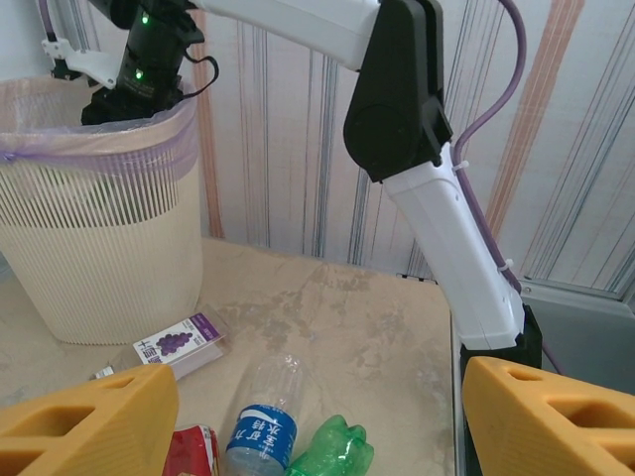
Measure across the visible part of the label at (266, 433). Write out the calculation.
Actual size ≈ 5.9 cm
Edge pixels: (236, 423), (293, 442)
Size in pixels = sqrt((293 - 236)^2 + (442 - 423)^2) = 60 px
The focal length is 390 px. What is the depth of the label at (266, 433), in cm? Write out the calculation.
Depth = focal length * actual size / size in pixels = 390 * 5.9 / 60 = 38.4 cm
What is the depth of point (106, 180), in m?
0.385
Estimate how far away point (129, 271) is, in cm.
46.1
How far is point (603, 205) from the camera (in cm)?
59.4
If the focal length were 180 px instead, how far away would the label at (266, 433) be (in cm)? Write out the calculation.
Depth = focal length * actual size / size in pixels = 180 * 5.9 / 60 = 17.7 cm
